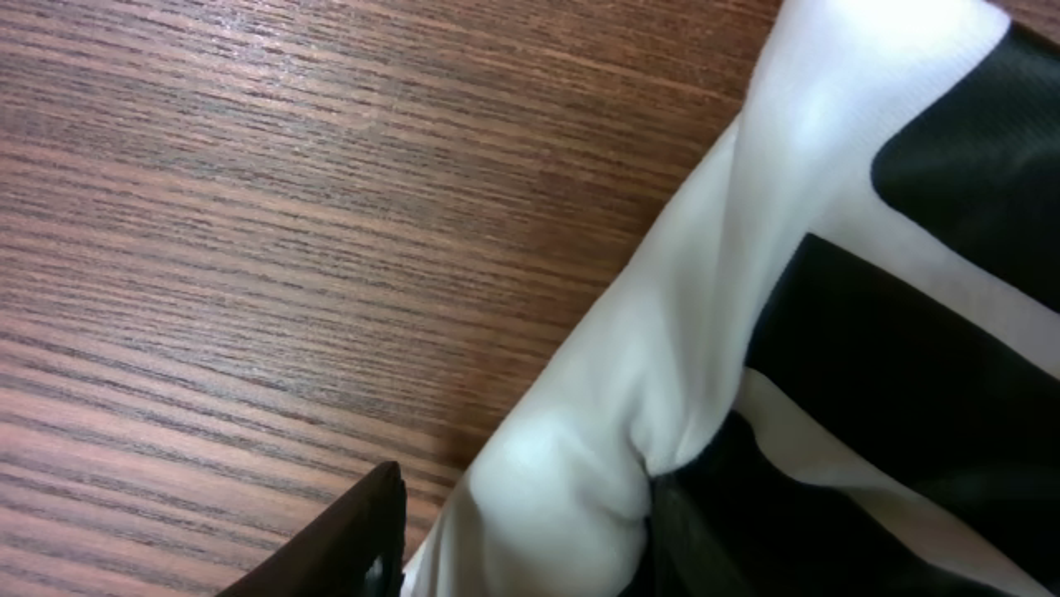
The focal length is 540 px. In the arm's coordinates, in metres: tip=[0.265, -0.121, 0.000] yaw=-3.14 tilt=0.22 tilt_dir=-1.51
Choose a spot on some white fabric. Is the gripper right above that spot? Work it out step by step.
White fabric: at (616, 417)
Where the gripper would land: (526, 489)
Gap right in the picture ≈ 0.014 m
Gap up in the picture ≈ 0.017 m
Picture right, in the arm's axes = (cos(yaw), sin(yaw)) = (cos(-3.14), sin(-3.14)) = (-1.000, -0.002)
Picture up, in the arm's axes = (-sin(yaw), cos(yaw)) = (0.002, -1.000)
Move = gap right × picture right + gap up × picture up = 0.014 × (-1.000, -0.002) + 0.017 × (0.002, -1.000) = (-0.014, -0.017) m
Target = tip + move = (0.265, -0.121) + (-0.014, -0.017) = (0.251, -0.138) m
Length of the move = √((-0.014)² + (-0.017)²) = 0.022 m
Lined up (within 0.02 m)? 0.022 ≥ 0.02, so no
